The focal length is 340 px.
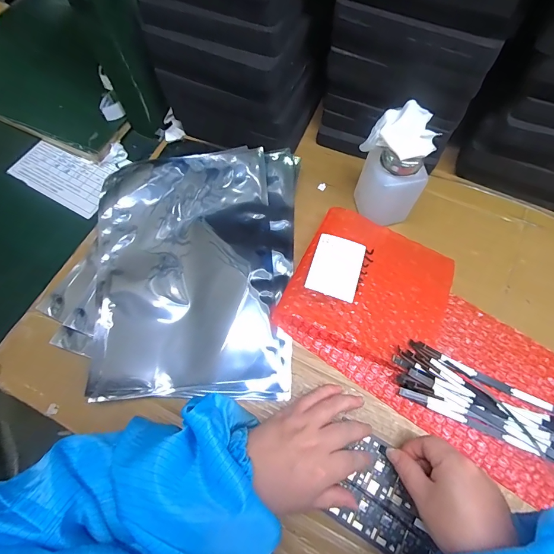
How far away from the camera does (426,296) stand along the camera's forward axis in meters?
0.362

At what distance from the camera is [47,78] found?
2.004 feet

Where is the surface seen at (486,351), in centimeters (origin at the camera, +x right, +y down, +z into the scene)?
(21.7, 7.7, 34.9)

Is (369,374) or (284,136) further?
(284,136)

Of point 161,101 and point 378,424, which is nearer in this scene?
point 378,424

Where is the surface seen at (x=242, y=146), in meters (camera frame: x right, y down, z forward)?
(-0.044, -0.164, 0.425)

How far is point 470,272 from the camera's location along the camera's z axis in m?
0.384

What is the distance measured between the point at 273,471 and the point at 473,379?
216 millimetres

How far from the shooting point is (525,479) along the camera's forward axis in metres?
0.304

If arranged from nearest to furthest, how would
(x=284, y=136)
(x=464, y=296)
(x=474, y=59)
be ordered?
(x=474, y=59)
(x=464, y=296)
(x=284, y=136)

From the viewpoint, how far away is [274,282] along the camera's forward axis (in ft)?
1.225

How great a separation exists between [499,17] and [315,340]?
1.058 feet

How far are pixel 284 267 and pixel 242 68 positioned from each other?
8.33 inches

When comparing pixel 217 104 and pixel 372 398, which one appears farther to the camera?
pixel 217 104

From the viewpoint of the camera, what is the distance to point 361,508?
0.300 meters

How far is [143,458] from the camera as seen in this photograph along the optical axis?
0.828 feet

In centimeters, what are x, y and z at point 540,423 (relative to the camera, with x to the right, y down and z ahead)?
(24.8, 13.8, 31.8)

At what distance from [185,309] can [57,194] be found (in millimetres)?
257

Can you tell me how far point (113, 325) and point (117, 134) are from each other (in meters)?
0.279

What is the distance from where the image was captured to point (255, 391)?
1.106 ft

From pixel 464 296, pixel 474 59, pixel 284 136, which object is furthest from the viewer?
pixel 284 136

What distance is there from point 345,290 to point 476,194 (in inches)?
8.86

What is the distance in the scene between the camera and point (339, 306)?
33.4 centimetres
